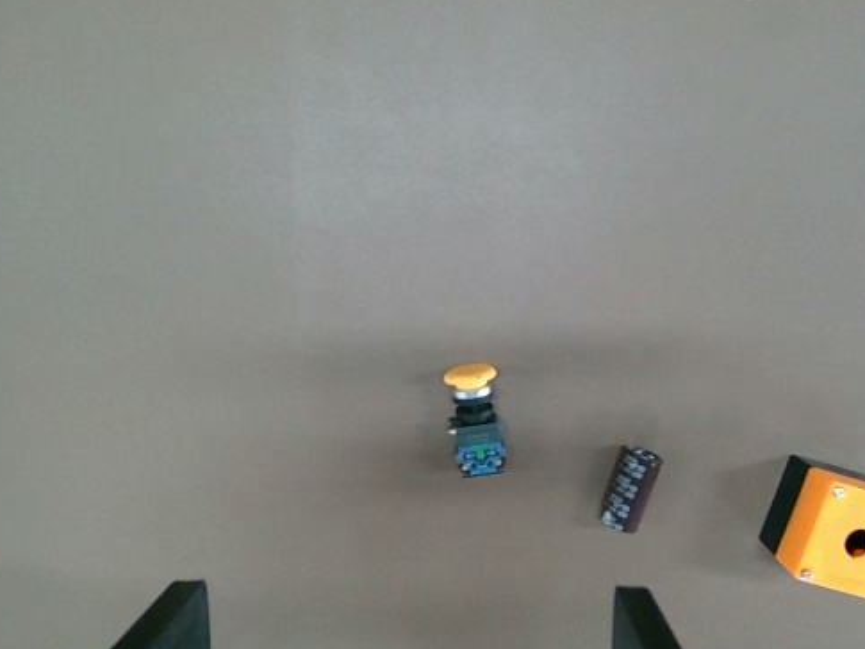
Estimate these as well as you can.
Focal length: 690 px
Would the orange box @ (842, 528) be on the right or left hand side of a person looking over the camera's shoulder? right
Trimming one side off the image so that the orange box @ (842, 528) is cut out, which side goes, the right or left? right
